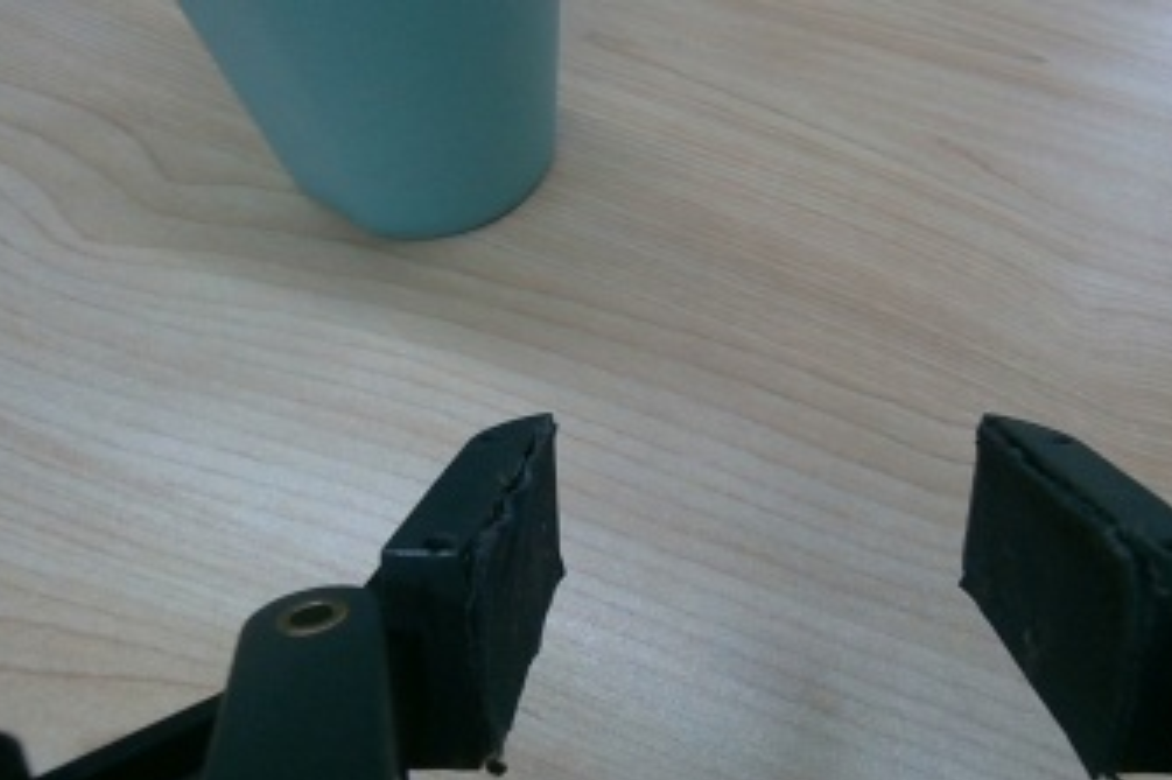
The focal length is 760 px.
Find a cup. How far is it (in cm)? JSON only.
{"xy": [397, 106], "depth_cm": 15.8}
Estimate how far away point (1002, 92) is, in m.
0.24
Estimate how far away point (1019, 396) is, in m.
0.18
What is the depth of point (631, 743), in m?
0.14
